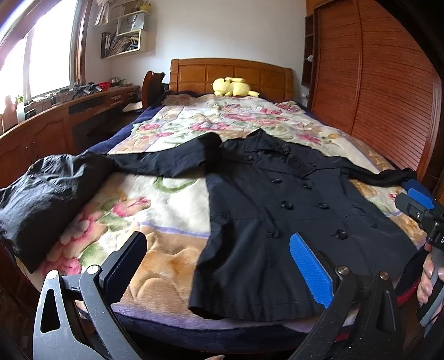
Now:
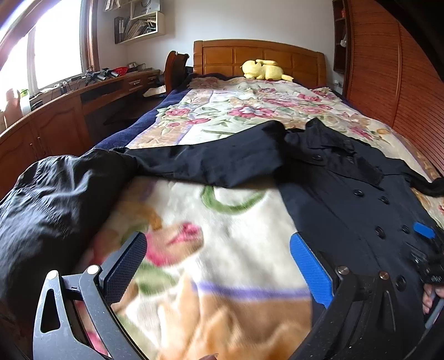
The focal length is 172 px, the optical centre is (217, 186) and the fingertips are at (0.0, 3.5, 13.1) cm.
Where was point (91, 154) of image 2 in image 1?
[85, 154]
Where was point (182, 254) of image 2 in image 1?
[136, 210]
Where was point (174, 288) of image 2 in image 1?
[128, 227]
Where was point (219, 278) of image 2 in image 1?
[154, 221]
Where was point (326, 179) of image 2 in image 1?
[247, 172]
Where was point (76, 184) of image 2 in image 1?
[74, 172]
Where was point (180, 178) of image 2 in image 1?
[142, 172]
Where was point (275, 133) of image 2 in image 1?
[206, 141]
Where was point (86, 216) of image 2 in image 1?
[80, 191]
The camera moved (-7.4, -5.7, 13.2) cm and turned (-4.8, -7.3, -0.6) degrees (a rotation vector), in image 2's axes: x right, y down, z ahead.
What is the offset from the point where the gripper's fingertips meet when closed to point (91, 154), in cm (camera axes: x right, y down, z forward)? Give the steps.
Same point in image 1: (85, 154)
Lens distortion: too large to triangulate
Estimated depth ≈ 21.5 cm
Right of the camera ≈ -20.0 cm
Down from the camera ≈ -5.1 cm
From the fingertips = (right, down, depth) - fingertips = (-20.0, -5.1, 21.5) - (0.0, 3.5, 13.1) = (-20.0, -8.6, 8.4) cm
If I closed now, would that point be between the fingertips? no
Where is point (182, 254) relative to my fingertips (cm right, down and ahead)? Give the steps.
Same point in image 1: (136, 210)
Lens distortion: small
With the camera's turn undone = (136, 210) rotated by (4.8, 7.3, 0.6) degrees = (162, 194)
Disparity in y = 194 - 254 = -60 px
Pixels from centre = 194 - 186 = 8 px
Depth = (focal length * move down - pixels from centre * move ahead) / disparity = (172 * (-5.7) - 8 * 13.2) / (-60) = (-980.4 - 105.6) / (-60) = -1086 / (-60) = 18.1 cm
Right of the camera ≈ -3.9 cm
Down from the camera ≈ 7.8 cm
From the fingertips = (right, down, depth) - fingertips = (-3.9, 7.8, 18.1) - (0.0, 3.5, 13.1) = (-3.9, 4.3, 5.0) cm
If I closed now, would that point be between the fingertips? no
